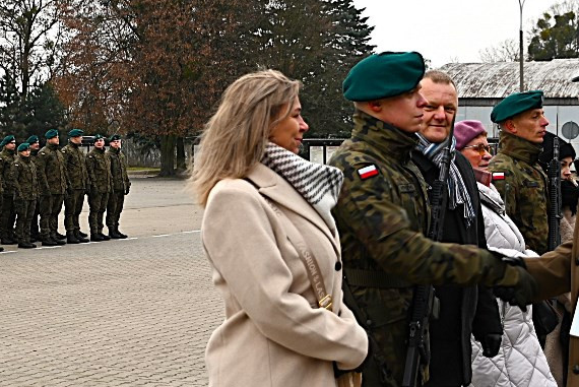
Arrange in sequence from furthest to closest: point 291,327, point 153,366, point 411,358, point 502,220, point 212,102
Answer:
point 212,102, point 153,366, point 502,220, point 411,358, point 291,327

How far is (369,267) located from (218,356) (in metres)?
0.75

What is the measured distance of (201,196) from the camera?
12.2ft

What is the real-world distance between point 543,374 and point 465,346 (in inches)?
37.8

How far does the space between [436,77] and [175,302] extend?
31.7ft

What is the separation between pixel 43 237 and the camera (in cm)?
2349

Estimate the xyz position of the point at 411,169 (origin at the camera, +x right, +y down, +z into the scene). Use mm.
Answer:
(439, -87, 4477)

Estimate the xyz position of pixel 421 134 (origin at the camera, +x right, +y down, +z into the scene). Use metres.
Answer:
(0.54, -0.24, 5.11)

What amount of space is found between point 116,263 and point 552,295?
1599 cm

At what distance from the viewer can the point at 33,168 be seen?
22.9m

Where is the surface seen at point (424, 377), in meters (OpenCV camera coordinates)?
(0.47, 0.64, 4.34)

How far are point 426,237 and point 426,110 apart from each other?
1.00 meters

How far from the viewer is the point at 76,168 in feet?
77.8

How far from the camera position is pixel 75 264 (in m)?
19.6

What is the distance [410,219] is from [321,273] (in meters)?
0.68

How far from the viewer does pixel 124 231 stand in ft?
89.3

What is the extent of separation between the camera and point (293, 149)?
386 centimetres

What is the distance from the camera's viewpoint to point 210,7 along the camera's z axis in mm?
52784

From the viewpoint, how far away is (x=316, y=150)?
22.6 meters

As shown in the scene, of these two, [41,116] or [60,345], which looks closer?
[60,345]

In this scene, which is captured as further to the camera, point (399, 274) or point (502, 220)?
point (502, 220)

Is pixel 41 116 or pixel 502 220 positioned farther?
pixel 41 116

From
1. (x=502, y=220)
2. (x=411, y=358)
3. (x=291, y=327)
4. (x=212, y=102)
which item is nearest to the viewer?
(x=291, y=327)
